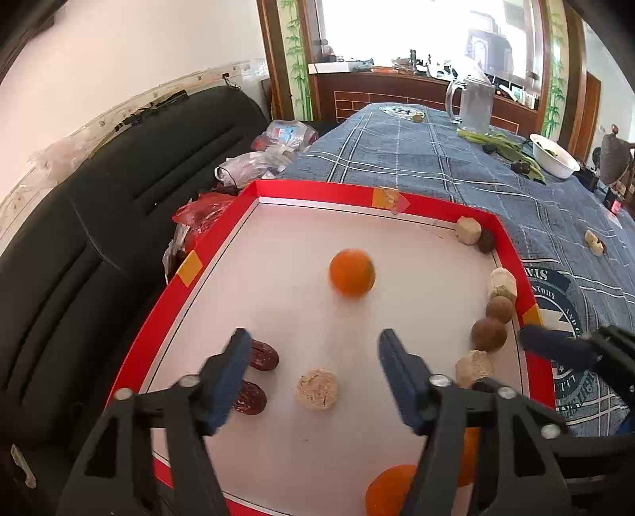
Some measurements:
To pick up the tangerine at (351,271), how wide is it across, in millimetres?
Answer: about 29 millimetres
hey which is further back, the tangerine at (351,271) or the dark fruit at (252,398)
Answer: the tangerine
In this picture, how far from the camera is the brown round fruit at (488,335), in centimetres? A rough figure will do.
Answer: about 12 centimetres
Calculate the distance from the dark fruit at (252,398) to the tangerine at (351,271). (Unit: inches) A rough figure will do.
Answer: about 4 inches
